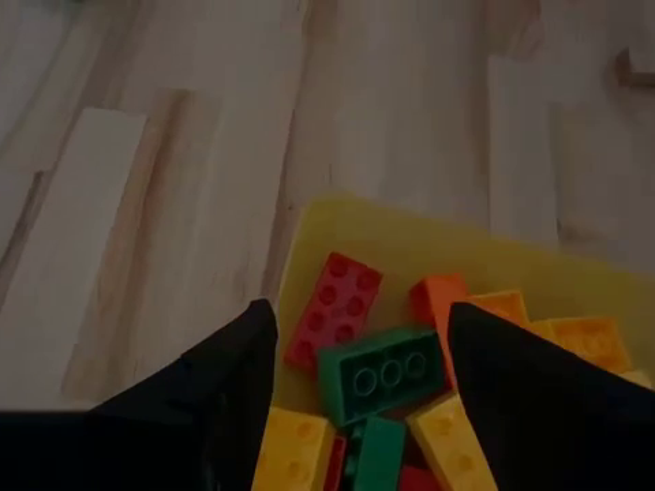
Suppose the yellow brick located at (300, 434) gets carried past the small orange block located at (586, 334) to its far side. Would it go left or right across the image?
1) right
2) left
1

Should a gripper that must stay clear of the small orange block located at (586, 334) avoid moving left from the yellow brick located at (300, 434), as seen by the camera?
1) no
2) yes
1

